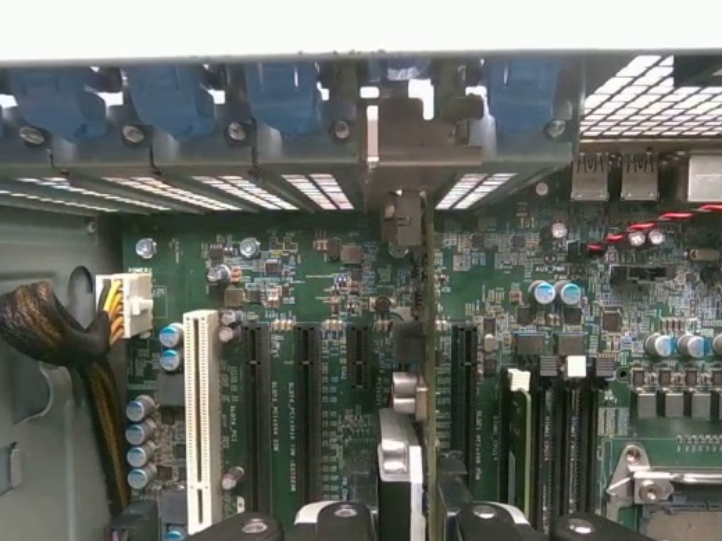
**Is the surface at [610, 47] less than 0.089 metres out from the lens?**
yes

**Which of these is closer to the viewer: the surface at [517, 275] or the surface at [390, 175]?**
surface at [390, 175]

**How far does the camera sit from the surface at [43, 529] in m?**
0.180

